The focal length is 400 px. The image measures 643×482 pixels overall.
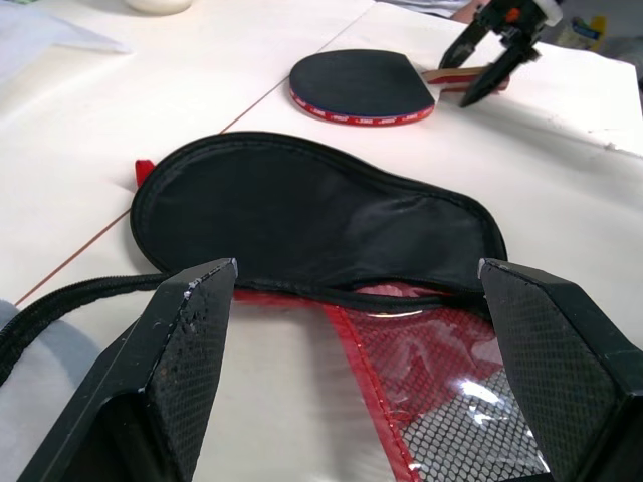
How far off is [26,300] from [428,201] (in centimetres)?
28.3

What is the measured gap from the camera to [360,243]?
0.916 feet

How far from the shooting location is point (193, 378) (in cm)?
7.1

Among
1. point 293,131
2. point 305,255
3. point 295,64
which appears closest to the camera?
point 305,255

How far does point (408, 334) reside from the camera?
230mm

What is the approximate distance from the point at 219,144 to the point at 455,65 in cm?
30.0

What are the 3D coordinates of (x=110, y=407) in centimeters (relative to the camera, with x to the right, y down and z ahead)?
(-2.9, 2.3, 5.5)

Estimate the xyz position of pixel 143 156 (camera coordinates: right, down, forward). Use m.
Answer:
(-0.150, -0.074, 0.337)

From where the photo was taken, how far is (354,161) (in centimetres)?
33.4

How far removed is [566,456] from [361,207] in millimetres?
246

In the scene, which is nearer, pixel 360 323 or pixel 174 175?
pixel 360 323

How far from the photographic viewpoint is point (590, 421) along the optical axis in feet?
0.201

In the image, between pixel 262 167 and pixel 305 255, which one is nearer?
pixel 305 255

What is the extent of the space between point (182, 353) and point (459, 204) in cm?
28.5

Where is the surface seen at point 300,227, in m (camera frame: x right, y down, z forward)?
(-0.013, -0.011, 0.286)

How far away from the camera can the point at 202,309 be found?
0.252ft

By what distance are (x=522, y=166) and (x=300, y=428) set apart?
311 mm

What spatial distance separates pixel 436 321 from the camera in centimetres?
24.0

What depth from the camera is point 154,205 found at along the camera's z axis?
285 mm

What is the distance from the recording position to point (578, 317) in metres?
0.067

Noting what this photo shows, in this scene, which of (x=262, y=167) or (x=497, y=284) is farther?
(x=262, y=167)

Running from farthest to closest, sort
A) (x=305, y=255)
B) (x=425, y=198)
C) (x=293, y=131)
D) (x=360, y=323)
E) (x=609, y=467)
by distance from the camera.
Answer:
(x=293, y=131), (x=425, y=198), (x=305, y=255), (x=360, y=323), (x=609, y=467)

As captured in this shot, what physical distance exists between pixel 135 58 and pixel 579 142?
0.497 meters
